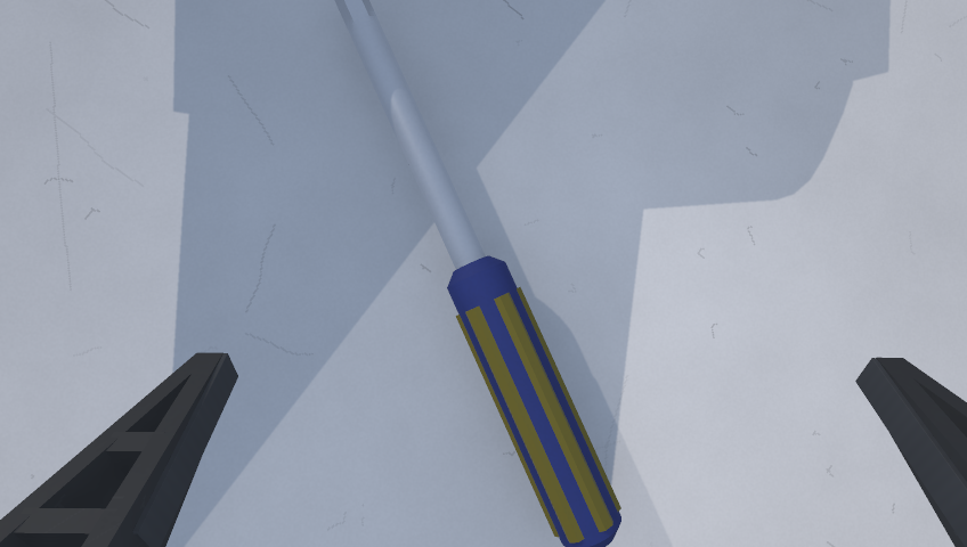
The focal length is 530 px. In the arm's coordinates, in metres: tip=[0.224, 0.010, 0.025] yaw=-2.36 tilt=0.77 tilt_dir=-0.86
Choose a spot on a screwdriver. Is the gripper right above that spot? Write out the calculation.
Screwdriver: pixel (497, 321)
Spot straight below the gripper: (520, 351)
Error right in the picture ≈ -0.006 m
Error up in the picture ≈ 0.007 m
Picture right, in the arm's axes = (cos(yaw), sin(yaw)) = (cos(-2.36), sin(-2.36)) = (-0.710, -0.704)
Picture up, in the arm's axes = (-sin(yaw), cos(yaw)) = (0.704, -0.710)
Move = error right · picture right + error up · picture up = -0.006 · (-0.710, -0.704) + 0.007 · (0.704, -0.710) = (0.009, -0.001) m
New position = tip + move = (0.224, 0.010) + (0.009, -0.001) = (0.233, 0.009) m
Length of the move = √(0.009² + (-0.001)²) = 0.009 m
Lined up (within 0.02 m)? 0.009 < 0.02, so yes
